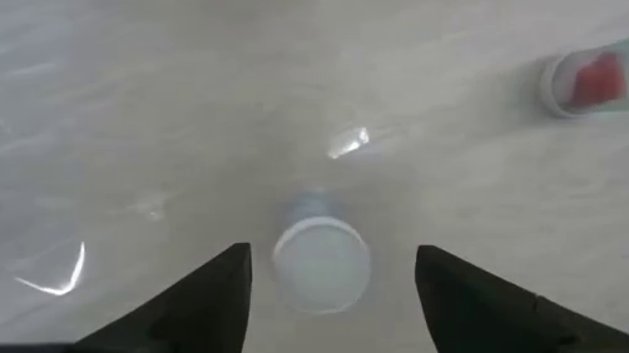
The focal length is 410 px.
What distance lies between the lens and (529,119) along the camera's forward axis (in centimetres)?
17.7

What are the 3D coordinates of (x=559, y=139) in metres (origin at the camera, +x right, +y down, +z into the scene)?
(0.106, -0.016, 0.179)

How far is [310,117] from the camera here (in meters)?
0.168

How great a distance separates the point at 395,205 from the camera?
6.97 inches

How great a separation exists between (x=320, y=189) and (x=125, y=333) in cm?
12.0

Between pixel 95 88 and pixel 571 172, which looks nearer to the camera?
pixel 95 88

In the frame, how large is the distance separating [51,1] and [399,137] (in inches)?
5.78

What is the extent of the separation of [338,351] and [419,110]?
4.45 inches

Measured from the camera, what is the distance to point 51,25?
154 millimetres

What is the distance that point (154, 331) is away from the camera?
0.060m

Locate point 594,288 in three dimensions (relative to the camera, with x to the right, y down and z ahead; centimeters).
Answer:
(13.1, 5.3, 19.1)

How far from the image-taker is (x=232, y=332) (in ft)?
0.275

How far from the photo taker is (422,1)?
166mm

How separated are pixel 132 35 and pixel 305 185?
0.091 m

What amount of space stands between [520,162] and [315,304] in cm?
12.0

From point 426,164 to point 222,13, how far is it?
10.4 cm

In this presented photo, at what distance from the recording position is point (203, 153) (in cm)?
16.6

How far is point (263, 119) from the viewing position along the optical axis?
0.167m

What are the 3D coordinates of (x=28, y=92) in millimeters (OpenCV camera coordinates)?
(-113, -34, 156)

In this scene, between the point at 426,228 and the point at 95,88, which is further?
the point at 426,228
